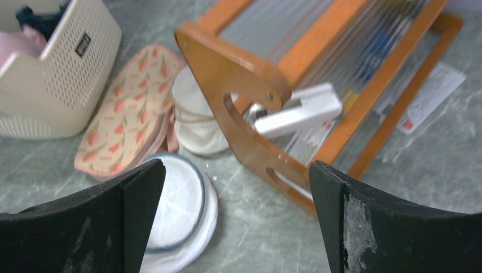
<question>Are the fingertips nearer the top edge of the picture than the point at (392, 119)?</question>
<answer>no</answer>
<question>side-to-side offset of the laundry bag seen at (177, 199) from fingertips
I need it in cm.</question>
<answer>left by 11.2 cm</answer>
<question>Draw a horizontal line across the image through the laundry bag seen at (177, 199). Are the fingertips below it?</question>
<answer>no</answer>
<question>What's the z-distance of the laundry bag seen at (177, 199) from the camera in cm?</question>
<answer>approximately 42.2 cm</answer>
